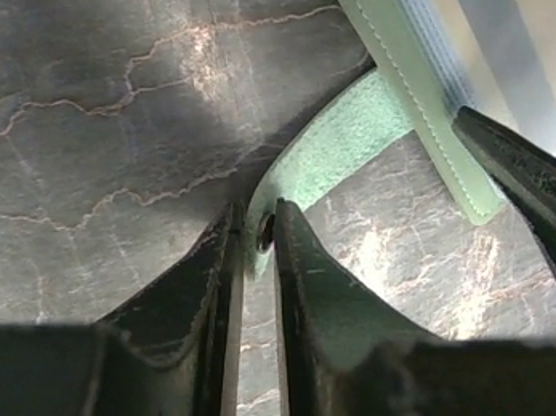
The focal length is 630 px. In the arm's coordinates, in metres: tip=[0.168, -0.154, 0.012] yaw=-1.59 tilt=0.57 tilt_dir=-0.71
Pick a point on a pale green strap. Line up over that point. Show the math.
Pale green strap: pixel (350, 132)
Spot straight below the gripper: (248, 208)
Error right in the image ~ 0.025 m
Error up in the image ~ 0.017 m
Image right, in the arm's axes = (cos(yaw), sin(yaw)) = (cos(-1.59), sin(-1.59)) = (-0.019, -1.000)
Image up, in the arm's axes = (-sin(yaw), cos(yaw)) = (1.000, -0.019)
Move = error right * image right + error up * image up = 0.025 * (-0.019, -1.000) + 0.017 * (1.000, -0.019) = (0.017, -0.025) m
Target = tip + move = (0.168, -0.154) + (0.017, -0.025) = (0.185, -0.179) m
Distance to move = sqrt(0.017**2 + (-0.025)**2) = 0.030 m
Lined up before moving (within 0.02 m)? 0.030 >= 0.02, so no
